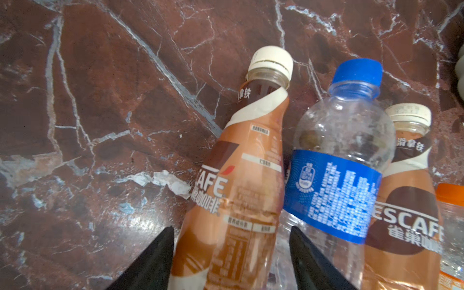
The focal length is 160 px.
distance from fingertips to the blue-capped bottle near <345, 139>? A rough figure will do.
9 cm

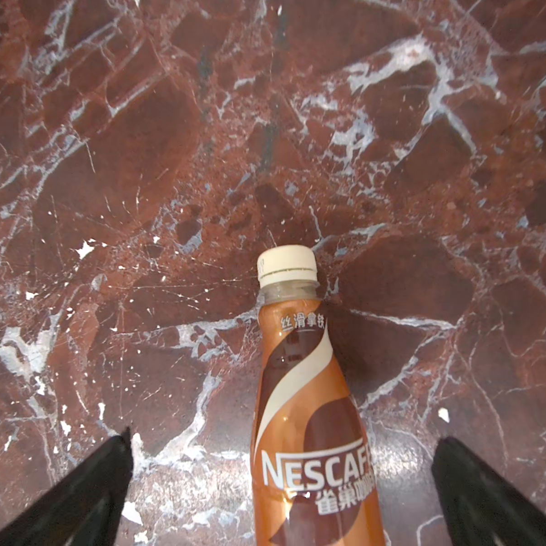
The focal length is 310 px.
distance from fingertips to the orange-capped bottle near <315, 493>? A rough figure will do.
4 cm

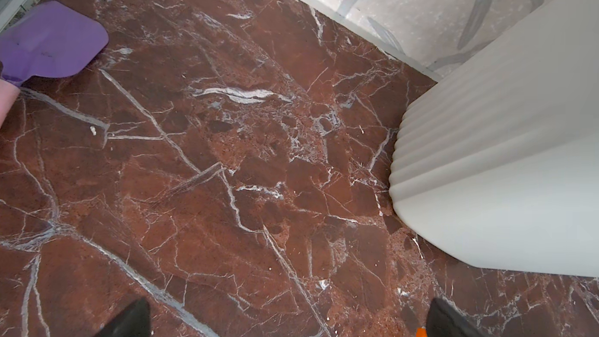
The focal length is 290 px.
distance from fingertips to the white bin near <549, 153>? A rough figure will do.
23 cm

